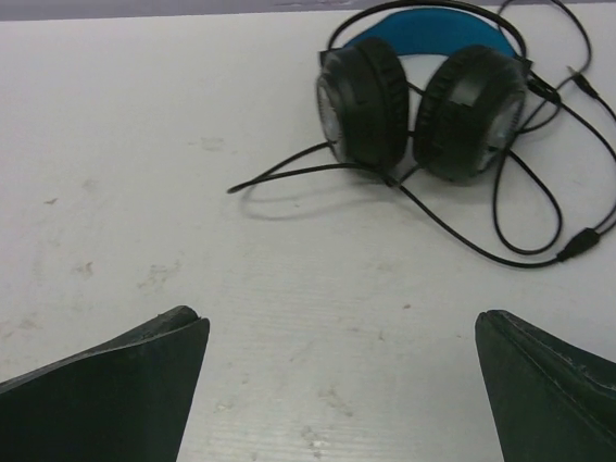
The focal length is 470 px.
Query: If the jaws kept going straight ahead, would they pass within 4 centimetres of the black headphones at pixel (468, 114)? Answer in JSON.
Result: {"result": false}
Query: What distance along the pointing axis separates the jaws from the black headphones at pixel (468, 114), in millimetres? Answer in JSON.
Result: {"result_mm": 201}
